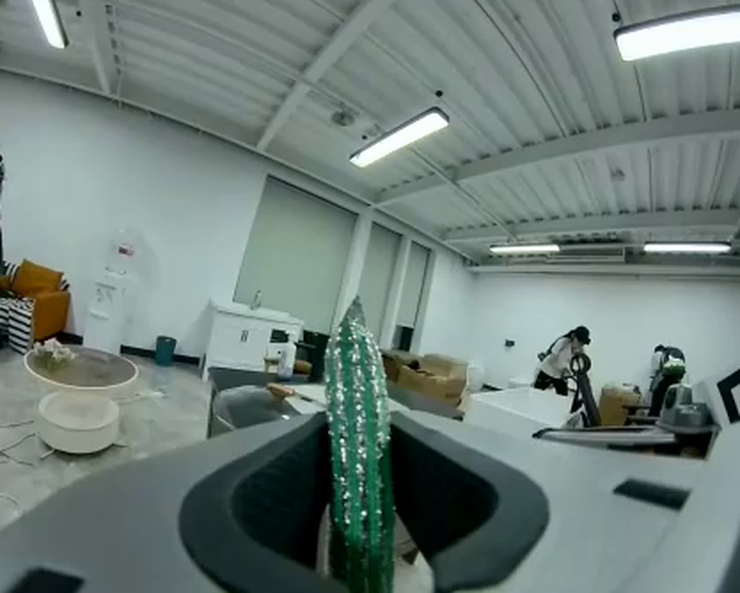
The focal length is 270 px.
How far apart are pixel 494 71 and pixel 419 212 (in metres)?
2.805

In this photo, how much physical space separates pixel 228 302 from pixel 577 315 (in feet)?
17.288

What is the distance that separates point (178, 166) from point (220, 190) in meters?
0.577

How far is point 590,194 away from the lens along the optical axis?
100.28 inches

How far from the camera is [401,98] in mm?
1958

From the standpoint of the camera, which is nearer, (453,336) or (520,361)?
(520,361)

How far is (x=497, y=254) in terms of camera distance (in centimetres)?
497.7

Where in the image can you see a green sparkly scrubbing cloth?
[357, 496]

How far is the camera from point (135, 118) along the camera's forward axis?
6.513ft

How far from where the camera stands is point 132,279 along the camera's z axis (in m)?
2.207

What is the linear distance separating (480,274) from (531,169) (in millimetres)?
3040

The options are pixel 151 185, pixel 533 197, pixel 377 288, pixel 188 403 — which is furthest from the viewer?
pixel 377 288

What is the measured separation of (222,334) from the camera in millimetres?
2498

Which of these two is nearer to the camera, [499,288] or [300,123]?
[300,123]

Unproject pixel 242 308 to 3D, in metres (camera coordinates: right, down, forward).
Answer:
(-1.447, 0.139, 2.838)

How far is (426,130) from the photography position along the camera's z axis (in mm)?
1892

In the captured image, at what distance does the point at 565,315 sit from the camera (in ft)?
13.371

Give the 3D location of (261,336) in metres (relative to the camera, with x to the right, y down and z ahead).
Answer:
(-1.172, 0.442, 2.757)
